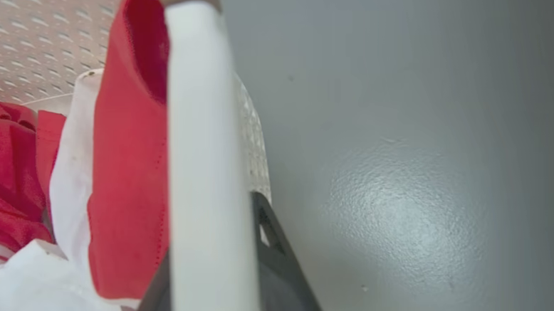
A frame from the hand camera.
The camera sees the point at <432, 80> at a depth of 190 mm.
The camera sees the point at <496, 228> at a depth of 179 mm.
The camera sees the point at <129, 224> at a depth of 107 mm.
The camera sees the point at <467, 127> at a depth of 186 mm.
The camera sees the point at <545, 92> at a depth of 182 mm.
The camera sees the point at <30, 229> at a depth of 150 mm.
